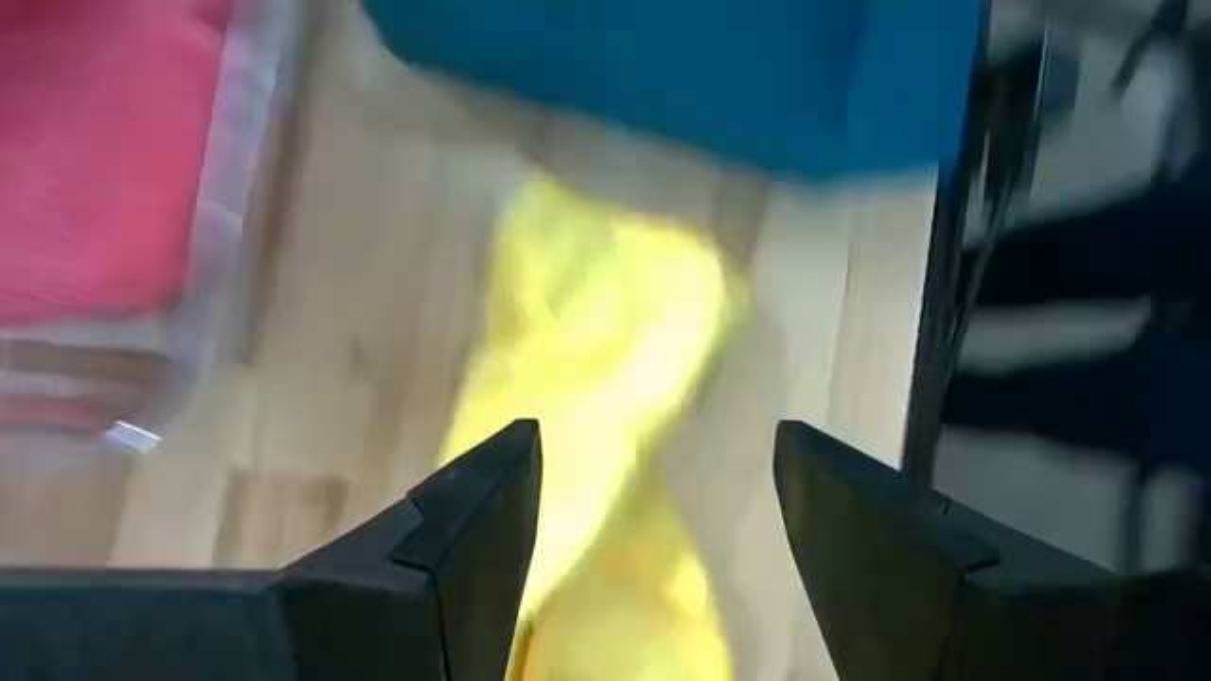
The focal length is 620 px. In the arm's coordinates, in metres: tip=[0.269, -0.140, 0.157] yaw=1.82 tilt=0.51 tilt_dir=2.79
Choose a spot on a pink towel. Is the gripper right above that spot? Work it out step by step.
Pink towel: at (106, 59)
Going straight down, the gripper lands at: (518, 412)
Error right in the picture ≈ -0.159 m
Error up in the picture ≈ 0.135 m
Picture right, in the arm's axes = (cos(yaw), sin(yaw)) = (cos(1.82), sin(1.82)) = (-0.247, 0.969)
Picture up, in the arm's axes = (-sin(yaw), cos(yaw)) = (-0.969, -0.247)
Move = error right × picture right + error up × picture up = -0.159 × (-0.247, 0.969) + 0.135 × (-0.969, -0.247) = (-0.092, -0.187) m
Target = tip + move = (0.269, -0.140) + (-0.092, -0.187) = (0.177, -0.327) m
Distance to move = √((-0.092)² + (-0.187)²) = 0.208 m
Lined up (within 0.02 m)? 0.208 ≥ 0.02, so no
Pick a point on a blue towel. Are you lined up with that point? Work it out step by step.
Blue towel: at (808, 86)
Going straight down, the gripper lands at: (518, 412)
Error right in the picture ≈ 0.153 m
Error up in the picture ≈ 0.172 m
Picture right, in the arm's axes = (cos(yaw), sin(yaw)) = (cos(1.82), sin(1.82)) = (-0.247, 0.969)
Picture up, in the arm's axes = (-sin(yaw), cos(yaw)) = (-0.969, -0.247)
Move = error right × picture right + error up × picture up = 0.153 × (-0.247, 0.969) + 0.172 × (-0.969, -0.247) = (-0.204, 0.106) m
Target = tip + move = (0.269, -0.140) + (-0.204, 0.106) = (0.065, -0.034) m
Distance to move = √((-0.204)² + 0.106²) = 0.230 m
Lined up (within 0.02 m)? 0.230 ≥ 0.02, so no
